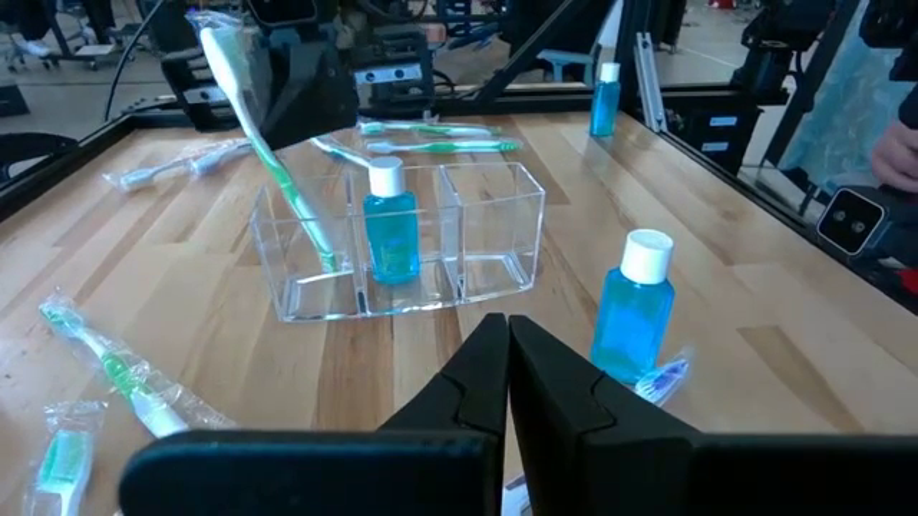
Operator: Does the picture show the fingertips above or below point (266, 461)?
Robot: above
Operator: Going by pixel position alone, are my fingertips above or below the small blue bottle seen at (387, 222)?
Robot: below
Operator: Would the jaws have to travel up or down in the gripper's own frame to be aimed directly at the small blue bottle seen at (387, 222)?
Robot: down
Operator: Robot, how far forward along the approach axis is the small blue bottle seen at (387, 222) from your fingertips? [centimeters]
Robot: 22.4 centimeters
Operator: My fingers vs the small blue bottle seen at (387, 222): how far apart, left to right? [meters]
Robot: left: 0.064 meters
